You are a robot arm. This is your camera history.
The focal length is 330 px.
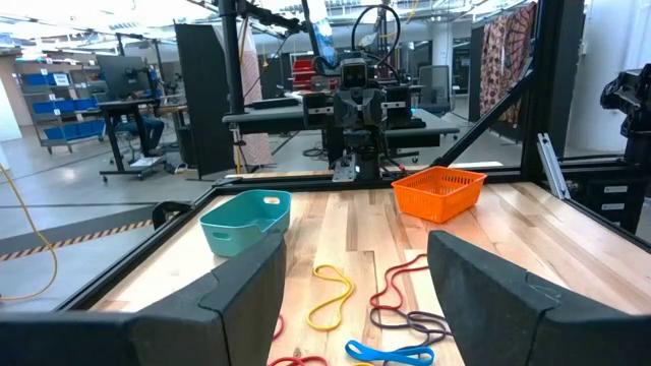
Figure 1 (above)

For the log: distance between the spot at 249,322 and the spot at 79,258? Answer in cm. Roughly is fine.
298cm.
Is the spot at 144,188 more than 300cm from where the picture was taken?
Yes.
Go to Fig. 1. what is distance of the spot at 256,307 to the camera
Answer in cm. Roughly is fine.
8cm.
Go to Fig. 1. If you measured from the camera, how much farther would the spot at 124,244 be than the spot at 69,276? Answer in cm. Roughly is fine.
40cm.
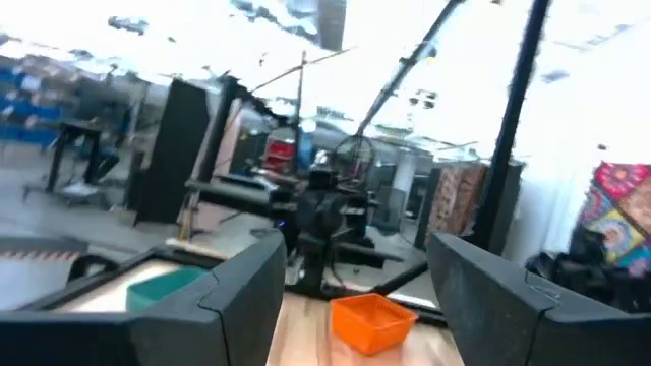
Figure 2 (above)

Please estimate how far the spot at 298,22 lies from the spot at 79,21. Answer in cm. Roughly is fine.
273cm.
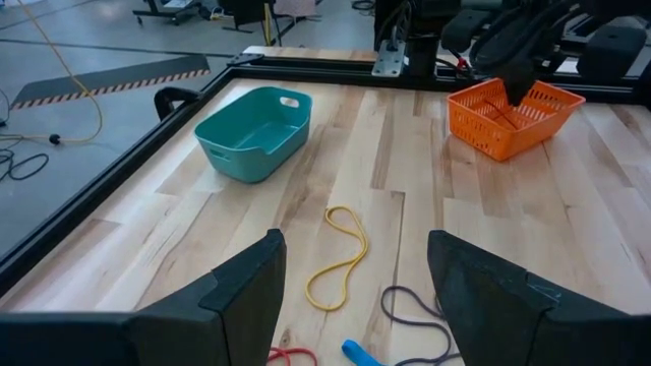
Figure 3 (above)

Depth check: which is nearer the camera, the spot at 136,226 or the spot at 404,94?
The spot at 136,226.
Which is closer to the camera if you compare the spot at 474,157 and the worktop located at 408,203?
The worktop located at 408,203.
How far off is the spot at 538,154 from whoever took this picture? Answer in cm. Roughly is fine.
44cm.
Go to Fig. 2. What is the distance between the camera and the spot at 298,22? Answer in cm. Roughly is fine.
412cm.
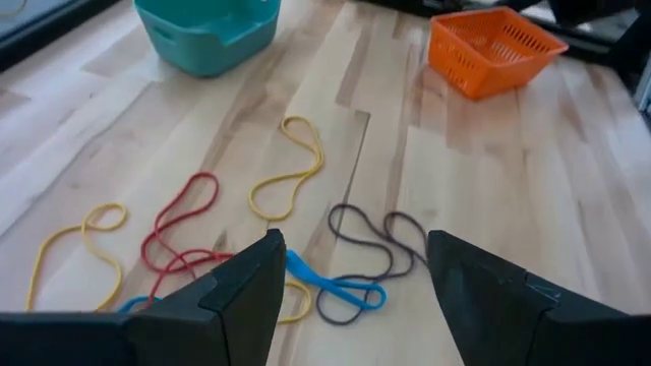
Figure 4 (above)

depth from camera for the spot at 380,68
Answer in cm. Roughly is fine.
43cm.
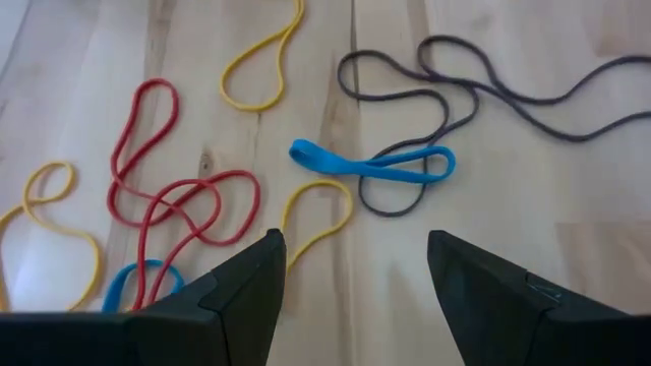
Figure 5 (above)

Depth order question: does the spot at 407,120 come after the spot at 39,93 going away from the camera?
No.
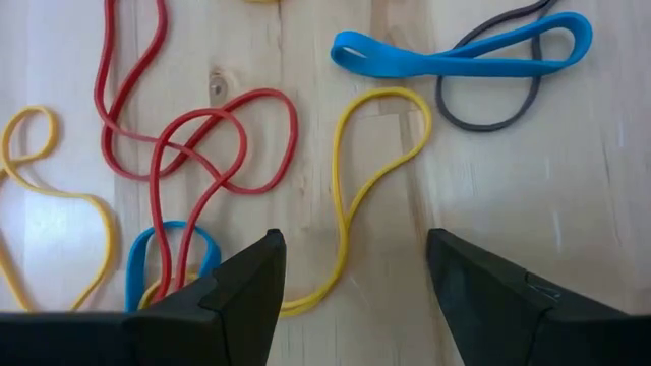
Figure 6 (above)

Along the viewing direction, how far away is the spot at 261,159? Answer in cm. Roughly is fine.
12cm.
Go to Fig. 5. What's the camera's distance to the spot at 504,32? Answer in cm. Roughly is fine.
19cm.
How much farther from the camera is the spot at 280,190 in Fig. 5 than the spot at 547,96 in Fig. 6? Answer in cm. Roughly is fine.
6cm.
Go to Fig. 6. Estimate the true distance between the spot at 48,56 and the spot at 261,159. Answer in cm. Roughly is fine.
11cm.
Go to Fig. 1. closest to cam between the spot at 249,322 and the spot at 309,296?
The spot at 249,322.
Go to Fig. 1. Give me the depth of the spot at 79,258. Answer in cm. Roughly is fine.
239cm.
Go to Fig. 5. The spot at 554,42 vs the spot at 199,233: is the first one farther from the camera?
Yes.
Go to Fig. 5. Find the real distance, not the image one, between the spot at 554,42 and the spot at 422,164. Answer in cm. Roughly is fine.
11cm.
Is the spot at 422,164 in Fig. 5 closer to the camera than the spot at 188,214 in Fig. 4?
Yes.
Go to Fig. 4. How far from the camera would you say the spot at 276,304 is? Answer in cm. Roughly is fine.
9cm.
